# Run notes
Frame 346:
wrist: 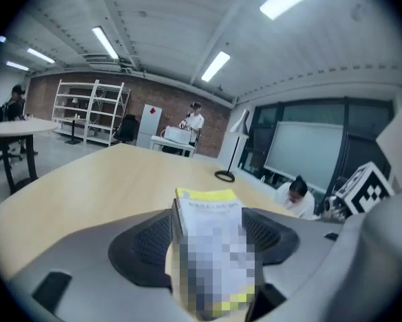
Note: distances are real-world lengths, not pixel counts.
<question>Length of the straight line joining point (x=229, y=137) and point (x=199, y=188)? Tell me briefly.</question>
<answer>Straight-line distance, point (x=229, y=137) to point (x=199, y=188): 12 feet.</answer>
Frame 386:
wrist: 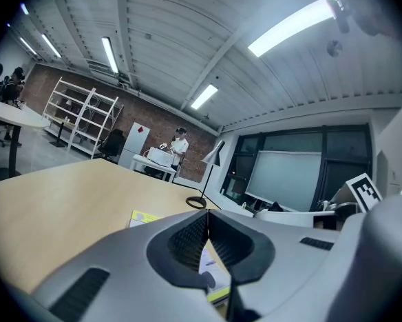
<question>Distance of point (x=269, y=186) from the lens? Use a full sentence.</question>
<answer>The distance between the lens and point (x=269, y=186) is 7 feet.</answer>
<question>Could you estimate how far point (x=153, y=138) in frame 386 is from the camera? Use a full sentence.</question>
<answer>The camera is separated from point (x=153, y=138) in frame 386 by 11 feet.</answer>
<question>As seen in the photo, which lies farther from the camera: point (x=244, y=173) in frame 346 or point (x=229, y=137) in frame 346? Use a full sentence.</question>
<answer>Between point (x=229, y=137) in frame 346 and point (x=244, y=173) in frame 346, the one that lies farther from the camera is point (x=229, y=137) in frame 346.</answer>
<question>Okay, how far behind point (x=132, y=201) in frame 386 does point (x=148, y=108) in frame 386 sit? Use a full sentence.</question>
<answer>The additional distance from the camera to point (x=148, y=108) in frame 386, beyond point (x=132, y=201) in frame 386, is 10 feet.</answer>
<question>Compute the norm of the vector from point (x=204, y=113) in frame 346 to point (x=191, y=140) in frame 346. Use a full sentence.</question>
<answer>A straight line from point (x=204, y=113) in frame 346 to point (x=191, y=140) in frame 346 would be 6 feet long.</answer>
